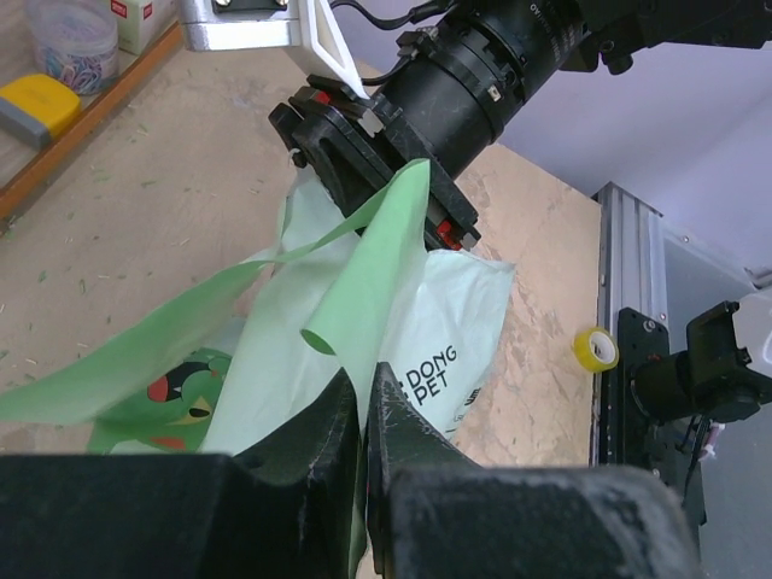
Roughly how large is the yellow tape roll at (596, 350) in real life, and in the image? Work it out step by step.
Actual span ≈ 4.6 cm
Edge pixels: (586, 331), (606, 371)
Apparent span = sqrt((606 - 586)^2 + (371 - 331)^2) = 45 px
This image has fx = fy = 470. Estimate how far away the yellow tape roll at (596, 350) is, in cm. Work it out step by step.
Distance = focal length * actual span / apparent span = 470 * 4.6 / 45 = 48.0 cm
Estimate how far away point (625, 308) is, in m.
0.55
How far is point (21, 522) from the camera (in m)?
0.03
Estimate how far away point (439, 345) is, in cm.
18.0
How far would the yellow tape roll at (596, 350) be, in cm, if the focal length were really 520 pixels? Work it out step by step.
Distance = focal length * actual span / apparent span = 520 * 4.6 / 45 = 53.2 cm
